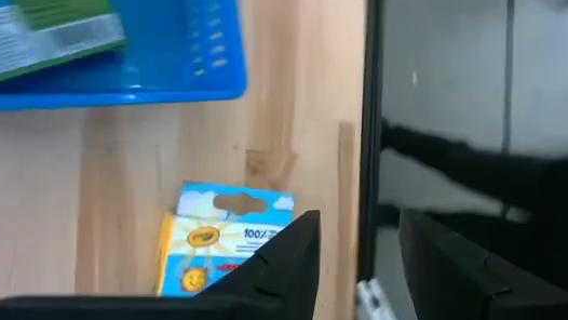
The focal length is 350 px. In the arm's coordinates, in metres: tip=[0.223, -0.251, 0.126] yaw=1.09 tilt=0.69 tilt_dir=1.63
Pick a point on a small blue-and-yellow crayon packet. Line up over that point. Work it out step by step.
Small blue-and-yellow crayon packet: pixel (217, 240)
Where the gripper would land: (229, 190)
Offset right in the picture ≈ -0.013 m
Offset up in the picture ≈ -0.025 m
Picture right, in the arm's axes = (cos(yaw), sin(yaw)) = (cos(1.09), sin(1.09)) = (0.462, 0.887)
Picture up, in the arm's axes = (-sin(yaw), cos(yaw)) = (-0.887, 0.462)
Move = offset right × picture right + offset up × picture up = -0.013 × (0.462, 0.887) + (-0.025) × (-0.887, 0.462) = (0.016, -0.023) m
Goal = tip + move = (0.223, -0.251) + (0.016, -0.023) = (0.239, -0.274) m
Length of the move = √(0.016² + (-0.023)²) = 0.028 m
Lined up before moving (within 0.02 m)? 0.028 ≥ 0.02, so no
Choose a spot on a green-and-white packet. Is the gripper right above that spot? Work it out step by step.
Green-and-white packet: pixel (37, 12)
Where the gripper would land: (229, 190)
Offset right in the picture ≈ -0.087 m
Offset up in the picture ≈ 0.081 m
Picture right, in the arm's axes = (cos(yaw), sin(yaw)) = (cos(1.09), sin(1.09)) = (0.462, 0.887)
Picture up, in the arm's axes = (-sin(yaw), cos(yaw)) = (-0.887, 0.462)
Move = offset right × picture right + offset up × picture up = -0.087 × (0.462, 0.887) + 0.081 × (-0.887, 0.462) = (-0.112, -0.040) m
Goal = tip + move = (0.223, -0.251) + (-0.112, -0.040) = (0.111, -0.291) m
Length of the move = √((-0.112)² + (-0.040)²) = 0.119 m
Lined up (within 0.02 m)? 0.119 ≥ 0.02, so no
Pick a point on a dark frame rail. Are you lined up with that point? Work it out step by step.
Dark frame rail: pixel (368, 125)
Where the gripper would land: (229, 190)
Offset right in the picture ≈ 0.119 m
Offset up in the picture ≈ 0.045 m
Picture right, in the arm's axes = (cos(yaw), sin(yaw)) = (cos(1.09), sin(1.09)) = (0.462, 0.887)
Picture up, in the arm's axes = (-sin(yaw), cos(yaw)) = (-0.887, 0.462)
Move = offset right × picture right + offset up × picture up = 0.119 × (0.462, 0.887) + 0.045 × (-0.887, 0.462) = (0.015, 0.126) m
Goal = tip + move = (0.223, -0.251) + (0.015, 0.126) = (0.238, -0.125) m
Length of the move = √(0.015² + 0.126²) = 0.127 m
Lined up (within 0.02 m)? 0.127 ≥ 0.02, so no
